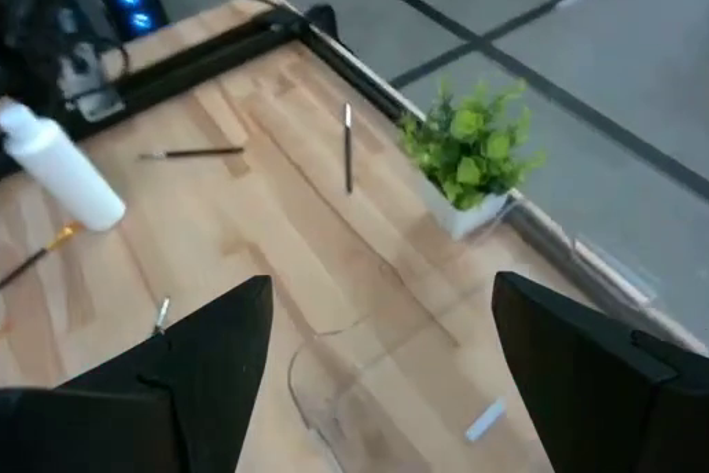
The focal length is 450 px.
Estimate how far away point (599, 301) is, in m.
0.41
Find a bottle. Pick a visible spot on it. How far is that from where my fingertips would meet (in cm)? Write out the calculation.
Where the fingertips would meet: pixel (395, 297), depth ~ 10.9 cm
Bottle: pixel (40, 145), depth ~ 41.6 cm
Ahead = object depth - fingertip depth = 41.6 - 10.9 = 30.7 cm
Right of the fingertips ~ -30.3 cm
Down from the fingertips ~ -9.0 cm
Distance = sqrt(ahead**2 + right**2 + down**2) = sqrt(30.7**2 + (-30.3)**2 + (-9.0)**2) = 44.1 cm
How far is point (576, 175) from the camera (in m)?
1.55
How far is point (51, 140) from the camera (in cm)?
42.2
